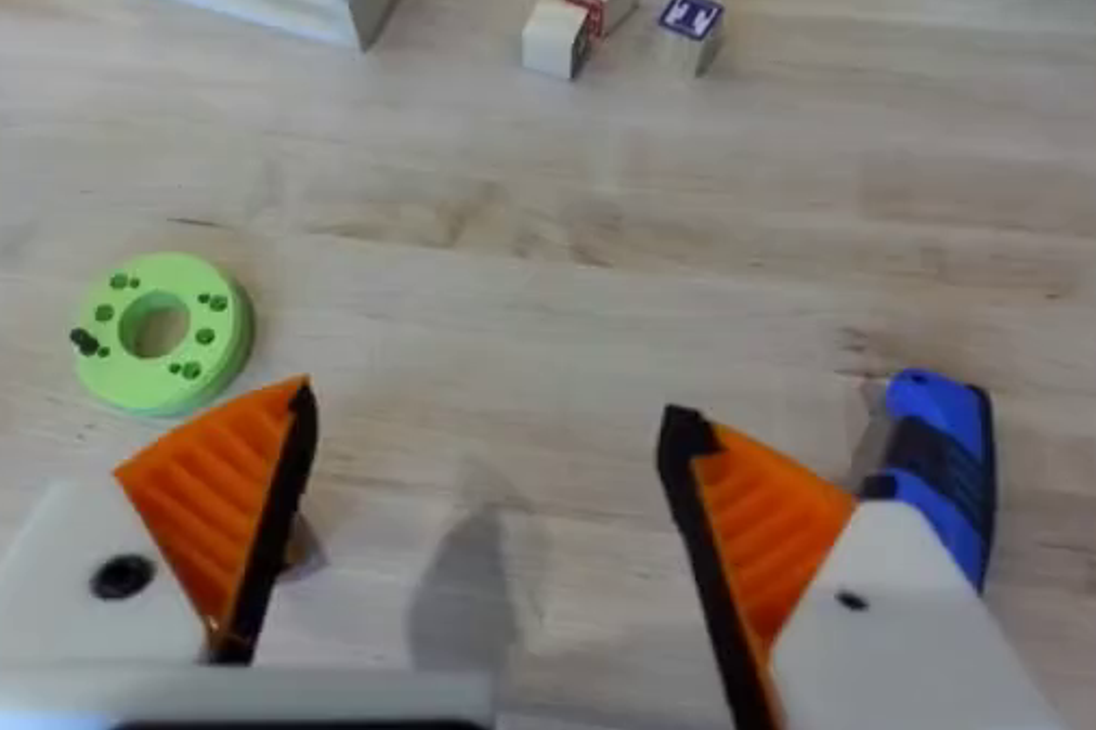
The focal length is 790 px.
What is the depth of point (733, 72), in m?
0.462
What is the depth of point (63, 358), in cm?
42.8
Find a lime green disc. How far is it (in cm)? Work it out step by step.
Position in the image: (163, 323)
Opposite edges: (72, 334), (252, 334)
Size in pixels = 252 - 72 = 180 px
Actual size ≈ 8.7 cm
Depth = focal length × actual size / size in pixels = 790 × 8.7 / 180 = 38.2 cm
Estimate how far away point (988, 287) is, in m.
0.405
